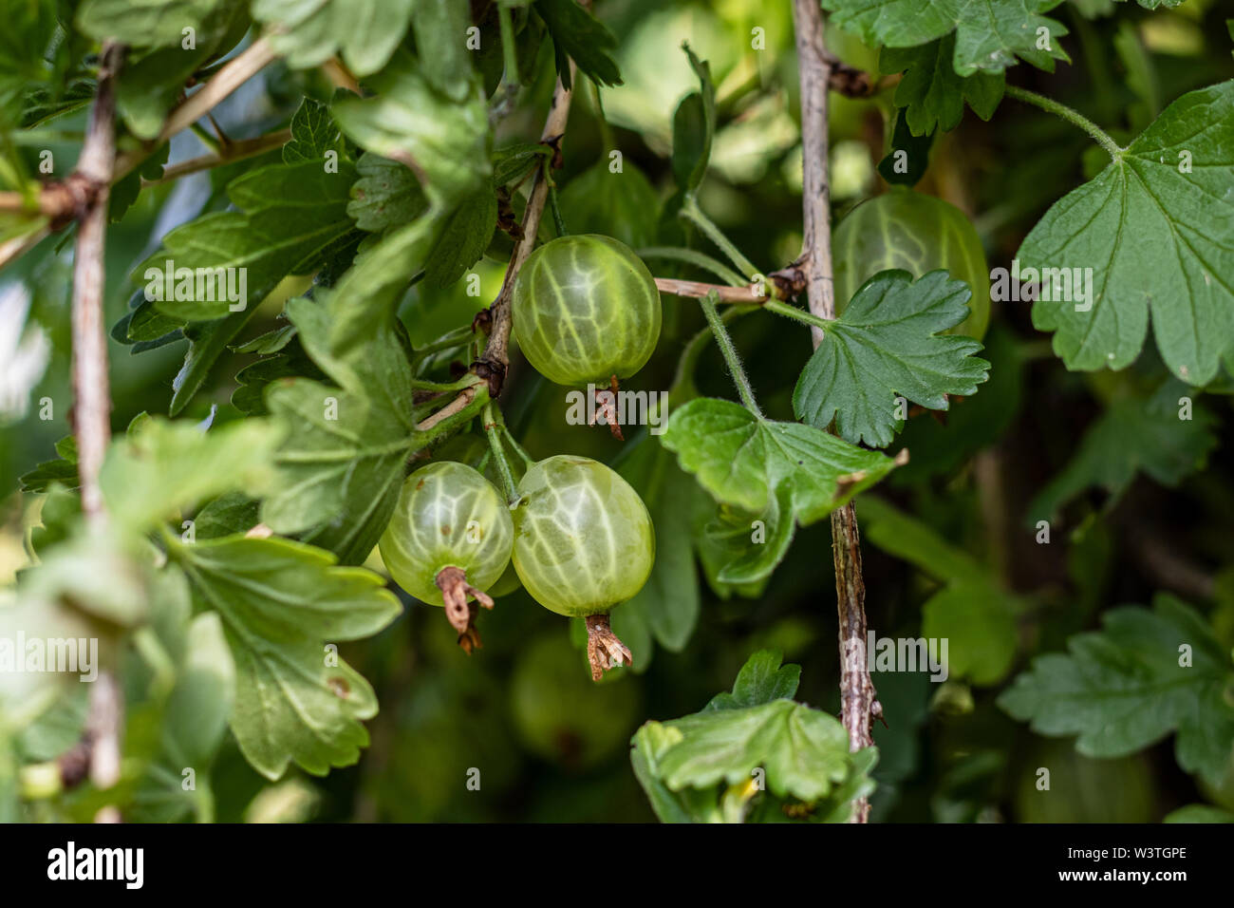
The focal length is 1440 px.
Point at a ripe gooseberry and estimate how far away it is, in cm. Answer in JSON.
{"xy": [581, 546], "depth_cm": 16.9}
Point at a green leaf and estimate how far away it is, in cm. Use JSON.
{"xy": [353, 413], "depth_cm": 15.8}
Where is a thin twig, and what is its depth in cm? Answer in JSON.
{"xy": [98, 388], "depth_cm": 14.3}
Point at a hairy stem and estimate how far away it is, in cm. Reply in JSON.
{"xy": [1068, 116], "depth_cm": 19.2}
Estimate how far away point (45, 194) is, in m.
0.15
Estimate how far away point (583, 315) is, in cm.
17.4
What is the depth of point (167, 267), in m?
0.17
